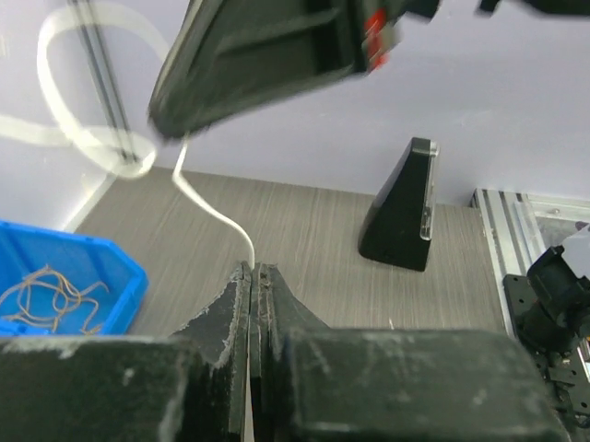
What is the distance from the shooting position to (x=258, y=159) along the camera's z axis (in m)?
0.821

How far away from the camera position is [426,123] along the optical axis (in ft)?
2.342

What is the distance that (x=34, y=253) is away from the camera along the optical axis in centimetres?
55.8

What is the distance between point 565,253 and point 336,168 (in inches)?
16.81

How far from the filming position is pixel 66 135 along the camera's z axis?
67.8cm

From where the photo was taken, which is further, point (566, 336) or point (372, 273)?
point (372, 273)

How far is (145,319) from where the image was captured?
0.561 meters

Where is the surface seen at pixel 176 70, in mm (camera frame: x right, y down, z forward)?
(-41, -52, 135)

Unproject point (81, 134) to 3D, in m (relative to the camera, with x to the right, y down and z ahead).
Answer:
(-0.401, -0.162, 0.716)

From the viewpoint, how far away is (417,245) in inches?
24.18

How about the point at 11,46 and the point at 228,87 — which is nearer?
the point at 228,87

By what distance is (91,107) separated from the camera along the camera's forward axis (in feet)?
2.405

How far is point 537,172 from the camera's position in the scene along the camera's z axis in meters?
0.743

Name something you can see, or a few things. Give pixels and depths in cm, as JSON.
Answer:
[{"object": "black stand", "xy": [404, 207], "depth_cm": 58.3}]

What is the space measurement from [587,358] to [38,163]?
85.2cm

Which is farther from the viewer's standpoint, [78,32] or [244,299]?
[78,32]

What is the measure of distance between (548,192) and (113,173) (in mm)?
840

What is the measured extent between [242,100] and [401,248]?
1.694 ft
